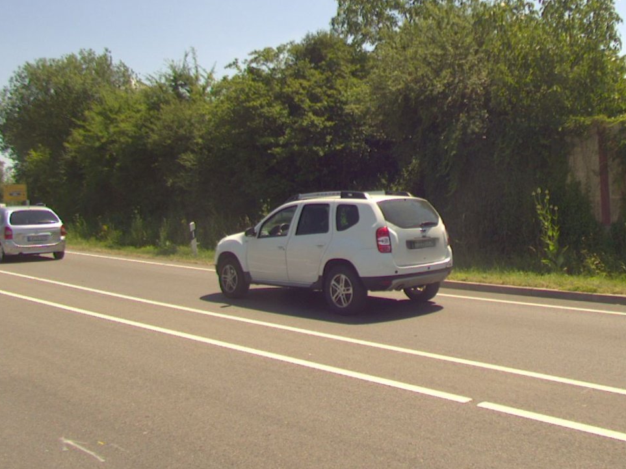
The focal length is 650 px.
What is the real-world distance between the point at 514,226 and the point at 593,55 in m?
7.46

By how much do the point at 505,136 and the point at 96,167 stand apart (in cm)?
2707

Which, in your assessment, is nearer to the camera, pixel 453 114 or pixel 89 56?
pixel 453 114

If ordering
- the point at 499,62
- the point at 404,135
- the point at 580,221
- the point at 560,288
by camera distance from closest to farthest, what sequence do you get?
the point at 560,288 → the point at 580,221 → the point at 499,62 → the point at 404,135

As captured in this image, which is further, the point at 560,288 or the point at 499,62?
the point at 499,62

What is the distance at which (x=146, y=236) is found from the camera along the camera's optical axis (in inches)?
1012

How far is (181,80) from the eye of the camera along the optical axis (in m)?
32.1

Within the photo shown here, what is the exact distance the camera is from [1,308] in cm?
1019

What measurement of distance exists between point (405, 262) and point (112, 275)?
29.3 ft

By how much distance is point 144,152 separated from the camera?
106 feet

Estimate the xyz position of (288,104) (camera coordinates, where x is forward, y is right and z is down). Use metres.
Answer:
(23.58, -0.84, -4.60)

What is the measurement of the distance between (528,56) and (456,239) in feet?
28.2

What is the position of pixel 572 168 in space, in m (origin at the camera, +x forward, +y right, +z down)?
(12.97, 5.40, -1.33)

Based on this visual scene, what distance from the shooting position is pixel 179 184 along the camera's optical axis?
85.5 feet

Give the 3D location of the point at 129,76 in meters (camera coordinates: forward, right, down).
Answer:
(45.80, -12.52, -10.65)

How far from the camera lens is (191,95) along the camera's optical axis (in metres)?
30.0

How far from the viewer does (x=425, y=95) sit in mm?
16241

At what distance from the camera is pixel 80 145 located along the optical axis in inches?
1667

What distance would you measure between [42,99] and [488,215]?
143 feet

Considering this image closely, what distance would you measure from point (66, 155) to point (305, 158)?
2547 cm

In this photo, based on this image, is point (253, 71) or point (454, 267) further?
point (253, 71)

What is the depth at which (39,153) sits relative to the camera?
54602mm

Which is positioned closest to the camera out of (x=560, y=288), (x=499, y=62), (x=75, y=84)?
(x=560, y=288)
